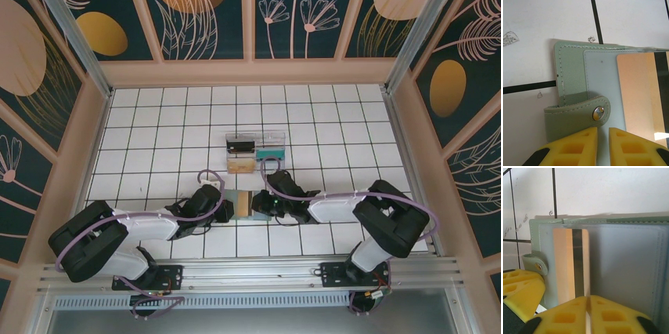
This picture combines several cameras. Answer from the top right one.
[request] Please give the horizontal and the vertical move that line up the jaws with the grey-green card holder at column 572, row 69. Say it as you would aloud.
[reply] Left two centimetres / up four centimetres
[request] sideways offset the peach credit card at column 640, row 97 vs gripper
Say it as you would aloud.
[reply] Right three centimetres
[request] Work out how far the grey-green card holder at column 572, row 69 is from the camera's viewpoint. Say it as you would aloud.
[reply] Nine centimetres
